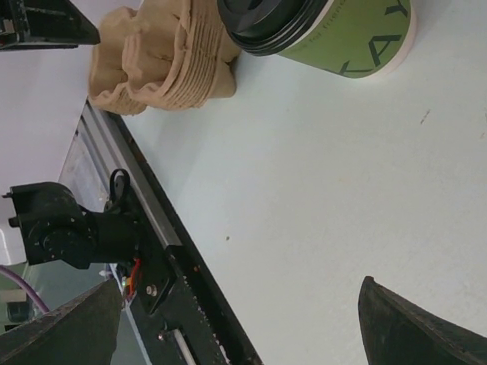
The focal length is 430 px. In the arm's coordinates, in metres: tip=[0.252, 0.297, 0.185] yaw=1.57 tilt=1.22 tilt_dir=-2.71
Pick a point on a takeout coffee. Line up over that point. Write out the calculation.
Takeout coffee: at (325, 30)
Going straight down, the gripper lands at: (452, 292)
Offset right in the picture ~ -0.021 m
Offset up in the picture ~ 0.143 m
Picture right, in the arm's axes = (cos(yaw), sin(yaw)) = (cos(1.57), sin(1.57)) = (0.001, 1.000)
Picture up, in the arm's axes = (-sin(yaw), cos(yaw)) = (-1.000, 0.001)
Move = offset right * picture right + offset up * picture up = -0.021 * (0.001, 1.000) + 0.143 * (-1.000, 0.001) = (-0.143, -0.021) m
New position = tip + move = (0.252, 0.297) + (-0.143, -0.021) = (0.109, 0.276) m
Distance to move = sqrt((-0.143)**2 + (-0.021)**2) = 0.145 m
Lined up already (within 0.02 m)? 0.145 >= 0.02, so no
